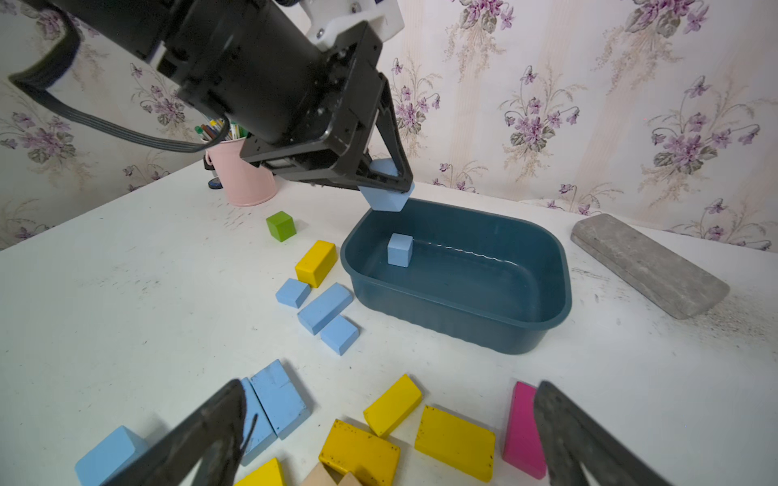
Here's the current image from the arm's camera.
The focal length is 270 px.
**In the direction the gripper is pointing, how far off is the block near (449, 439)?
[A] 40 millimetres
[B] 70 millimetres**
B

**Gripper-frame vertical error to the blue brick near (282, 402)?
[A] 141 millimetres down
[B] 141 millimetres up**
A

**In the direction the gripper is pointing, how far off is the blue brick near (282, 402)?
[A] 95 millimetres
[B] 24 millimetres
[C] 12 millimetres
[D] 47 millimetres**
A

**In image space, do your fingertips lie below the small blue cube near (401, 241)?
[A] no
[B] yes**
B

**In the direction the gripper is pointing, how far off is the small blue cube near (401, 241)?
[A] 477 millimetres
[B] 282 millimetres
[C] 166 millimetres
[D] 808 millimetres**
B

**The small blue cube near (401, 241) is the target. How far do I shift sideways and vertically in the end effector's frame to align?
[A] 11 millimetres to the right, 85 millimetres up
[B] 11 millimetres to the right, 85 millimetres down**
B

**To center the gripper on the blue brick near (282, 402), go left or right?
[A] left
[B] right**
A

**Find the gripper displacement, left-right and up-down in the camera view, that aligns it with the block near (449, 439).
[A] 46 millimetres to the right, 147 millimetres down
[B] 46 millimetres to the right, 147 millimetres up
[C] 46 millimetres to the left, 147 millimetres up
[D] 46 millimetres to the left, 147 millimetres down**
A

